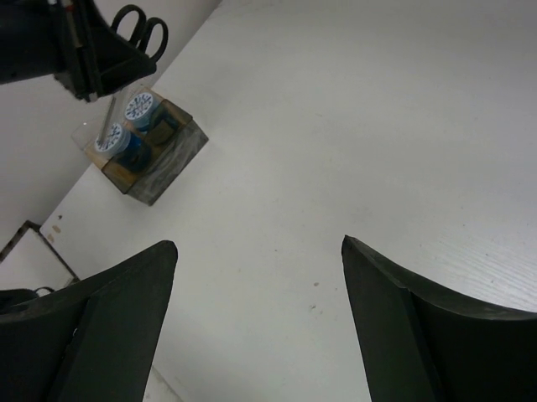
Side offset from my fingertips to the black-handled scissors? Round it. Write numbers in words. Thirteen centimetres left.
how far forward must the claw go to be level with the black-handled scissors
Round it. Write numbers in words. Twenty-seven centimetres.
